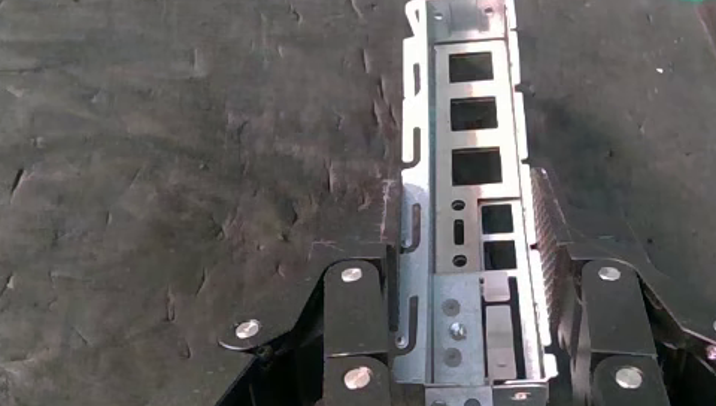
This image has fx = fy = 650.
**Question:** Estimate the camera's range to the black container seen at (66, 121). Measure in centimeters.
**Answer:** 16.5

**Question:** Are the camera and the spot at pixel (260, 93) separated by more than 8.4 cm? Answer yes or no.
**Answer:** yes

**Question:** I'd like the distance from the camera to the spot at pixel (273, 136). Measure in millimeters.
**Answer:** 186

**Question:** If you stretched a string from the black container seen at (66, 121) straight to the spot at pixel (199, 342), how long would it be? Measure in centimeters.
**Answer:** 6.3

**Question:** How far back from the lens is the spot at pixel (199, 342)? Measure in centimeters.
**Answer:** 15.4

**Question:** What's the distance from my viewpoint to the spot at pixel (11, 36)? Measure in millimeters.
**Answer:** 169

